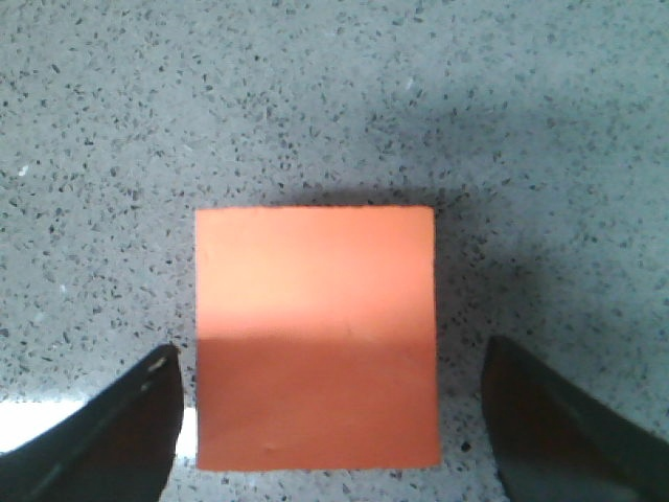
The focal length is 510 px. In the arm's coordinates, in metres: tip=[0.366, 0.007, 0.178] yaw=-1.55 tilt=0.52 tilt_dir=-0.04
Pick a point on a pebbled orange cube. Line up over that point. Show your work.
Pebbled orange cube: pixel (317, 329)
Where the gripper would land: (343, 377)
Error right in the image ≈ -0.006 m
Error up in the image ≈ 0.011 m
Image right, in the arm's axes = (cos(yaw), sin(yaw)) = (cos(-1.55), sin(-1.55)) = (0.021, -1.000)
Image up, in the arm's axes = (-sin(yaw), cos(yaw)) = (1.000, 0.021)
Move = error right × image right + error up × image up = -0.006 × (0.021, -1.000) + 0.011 × (1.000, 0.021) = (0.011, 0.006) m
New position = tip + move = (0.366, 0.007) + (0.011, 0.006) = (0.377, 0.013) m
Length of the move = √(0.011² + 0.006²) = 0.013 m
Lined up to begin with (within 0.02 m)? 0.013 < 0.02, so yes
